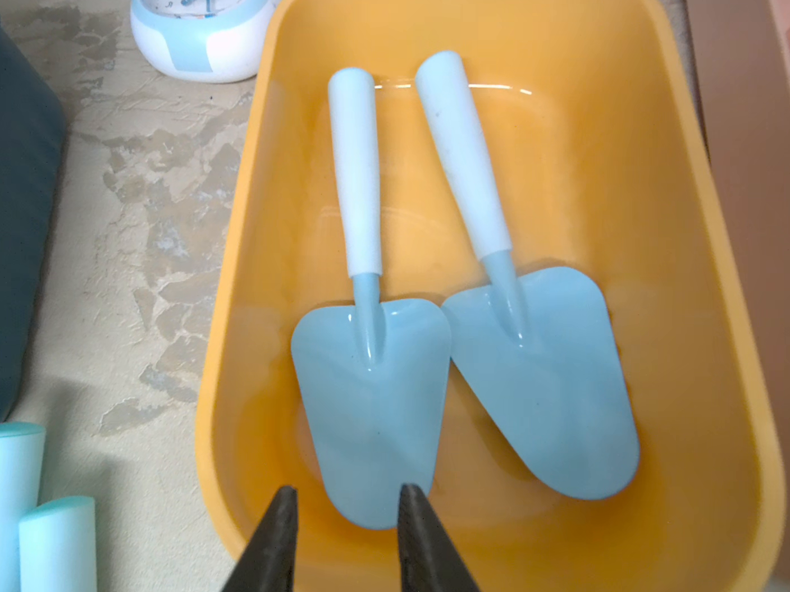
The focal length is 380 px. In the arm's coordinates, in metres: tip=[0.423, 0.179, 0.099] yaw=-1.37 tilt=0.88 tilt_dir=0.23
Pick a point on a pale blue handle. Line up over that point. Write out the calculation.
Pale blue handle: pixel (440, 76)
Going straight down, the gripper lands at: (355, 505)
Offset right in the picture ≈ 0.045 m
Offset up in the picture ≈ 0.187 m
Picture right, in the arm's axes = (cos(yaw), sin(yaw)) = (cos(-1.37), sin(-1.37)) = (0.199, -0.980)
Picture up, in the arm's axes = (-sin(yaw), cos(yaw)) = (0.980, 0.199)
Move = offset right × picture right + offset up × picture up = 0.045 × (0.199, -0.980) + 0.187 × (0.980, 0.199) = (0.192, -0.007) m
New position = tip + move = (0.423, 0.179) + (0.192, -0.007) = (0.615, 0.172) m
Distance to move = √(0.192² + (-0.007)²) = 0.192 m
Lined up before moving (within 0.02 m)? 0.192 ≥ 0.02, so no
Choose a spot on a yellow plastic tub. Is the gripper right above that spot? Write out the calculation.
Yellow plastic tub: pixel (653, 563)
Going straight down, the gripper lands at: (355, 505)
Offset right in the picture ≈ 0.089 m
Offset up in the picture ≈ -0.013 m
Picture right, in the arm's axes = (cos(yaw), sin(yaw)) = (cos(-1.37), sin(-1.37)) = (0.199, -0.980)
Picture up, in the arm's axes = (-sin(yaw), cos(yaw)) = (0.980, 0.199)
Move = offset right × picture right + offset up × picture up = 0.089 × (0.199, -0.980) + (-0.013) × (0.980, 0.199) = (0.005, -0.090) m
New position = tip + move = (0.423, 0.179) + (0.005, -0.090) = (0.428, 0.089) m
Distance to move = √(0.005² + (-0.090)²) = 0.090 m
Lined up (within 0.02 m)? 0.090 ≥ 0.02, so no
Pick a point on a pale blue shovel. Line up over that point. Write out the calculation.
Pale blue shovel: pixel (534, 336)
Going straight down, the gripper lands at: (355, 505)
Offset right in the picture ≈ 0.078 m
Offset up in the picture ≈ 0.063 m
Picture right, in the arm's axes = (cos(yaw), sin(yaw)) = (cos(-1.37), sin(-1.37)) = (0.199, -0.980)
Picture up, in the arm's axes = (-sin(yaw), cos(yaw)) = (0.980, 0.199)
Move = offset right × picture right + offset up × picture up = 0.078 × (0.199, -0.980) + 0.063 × (0.980, 0.199) = (0.077, -0.064) m
New position = tip + move = (0.423, 0.179) + (0.077, -0.064) = (0.500, 0.115) m
Distance to move = √(0.077² + (-0.064)²) = 0.100 m
Lined up before moving (within 0.02 m)? 0.100 ≥ 0.02, so no
